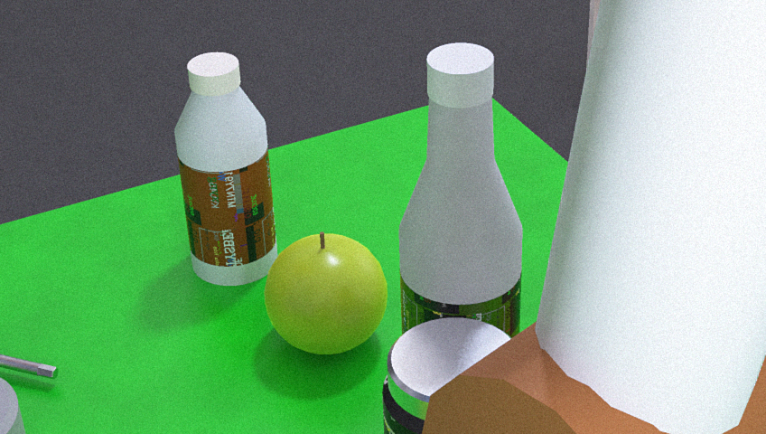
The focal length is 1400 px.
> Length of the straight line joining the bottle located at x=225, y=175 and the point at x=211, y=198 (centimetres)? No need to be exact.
About 2 centimetres
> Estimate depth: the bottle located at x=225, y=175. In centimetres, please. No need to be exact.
About 83 centimetres
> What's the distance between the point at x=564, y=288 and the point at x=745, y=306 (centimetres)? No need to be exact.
About 6 centimetres
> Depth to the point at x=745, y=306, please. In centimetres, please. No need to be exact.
About 44 centimetres
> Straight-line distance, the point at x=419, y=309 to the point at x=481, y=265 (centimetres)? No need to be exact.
About 4 centimetres
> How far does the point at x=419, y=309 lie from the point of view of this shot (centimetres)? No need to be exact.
About 68 centimetres
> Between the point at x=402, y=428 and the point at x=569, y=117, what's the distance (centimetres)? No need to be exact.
About 210 centimetres
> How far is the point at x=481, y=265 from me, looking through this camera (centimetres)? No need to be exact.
About 66 centimetres
